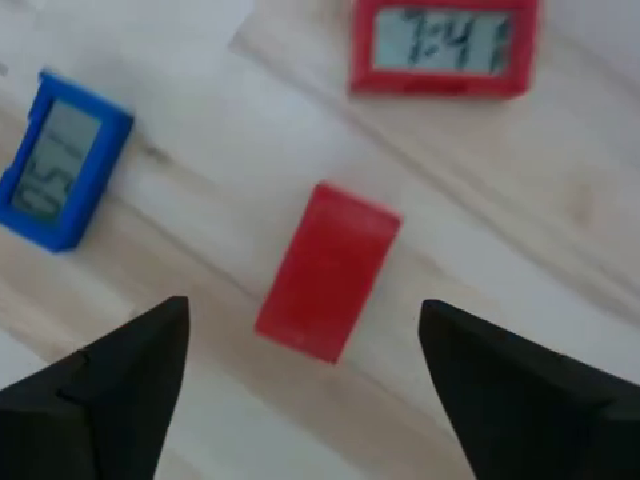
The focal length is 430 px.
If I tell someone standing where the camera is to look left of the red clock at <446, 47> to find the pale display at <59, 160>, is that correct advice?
Yes.

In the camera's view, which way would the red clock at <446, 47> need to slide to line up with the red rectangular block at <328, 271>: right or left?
Left.

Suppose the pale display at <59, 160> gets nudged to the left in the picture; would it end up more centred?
No.

